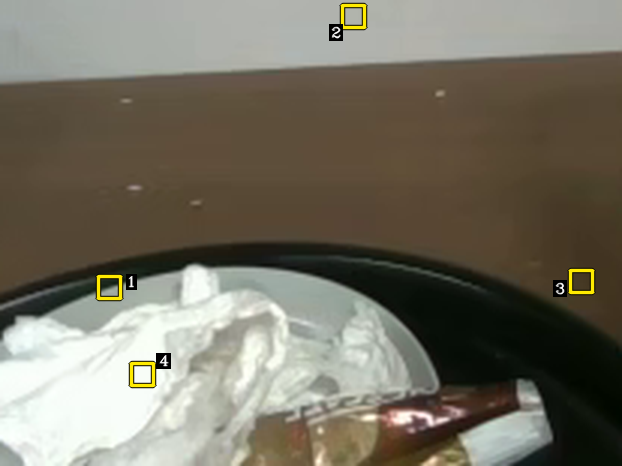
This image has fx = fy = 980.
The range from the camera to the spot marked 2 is 61.0 cm.
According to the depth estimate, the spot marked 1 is 40.9 cm from the camera.
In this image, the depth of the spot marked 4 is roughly 35.5 cm.
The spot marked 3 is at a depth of 40.1 cm.
